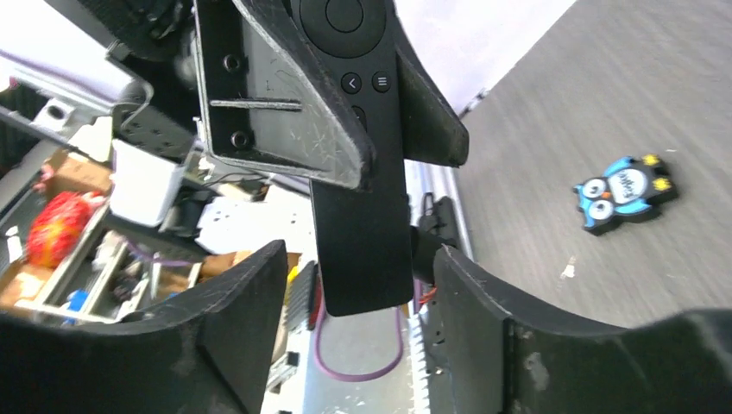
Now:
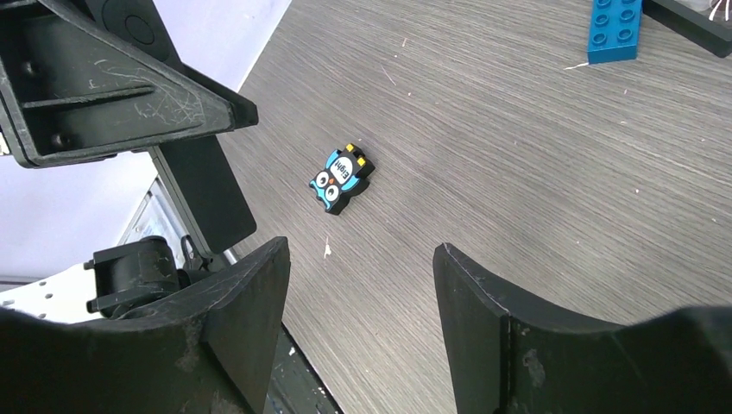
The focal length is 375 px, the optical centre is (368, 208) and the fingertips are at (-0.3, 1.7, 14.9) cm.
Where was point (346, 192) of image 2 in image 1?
[621, 216]
